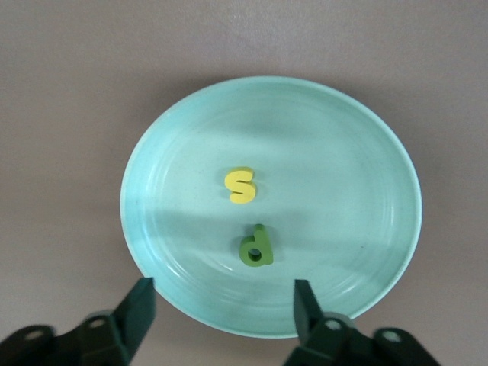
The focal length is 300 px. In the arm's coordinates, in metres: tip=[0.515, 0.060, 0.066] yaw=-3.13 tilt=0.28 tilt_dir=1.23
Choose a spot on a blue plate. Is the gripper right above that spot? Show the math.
Blue plate: at (336, 203)
Spot straight below the gripper: (239, 230)
Gap right in the picture ~ 0.069 m
Gap up in the picture ~ 0.025 m
Picture right, in the arm's axes = (cos(yaw), sin(yaw)) = (cos(-3.13), sin(-3.13)) = (-1.000, -0.012)
Picture up, in the arm's axes = (-sin(yaw), cos(yaw)) = (0.012, -1.000)
Move = gap right * picture right + gap up * picture up = 0.069 * (-1.000, -0.012) + 0.025 * (0.012, -1.000) = (-0.069, -0.026) m
Goal = tip + move = (0.515, 0.060) + (-0.069, -0.026) = (0.446, 0.034) m
Distance to move = sqrt((-0.069)**2 + (-0.026)**2) = 0.074 m
Lined up (within 0.02 m)? 0.074 >= 0.02, so no
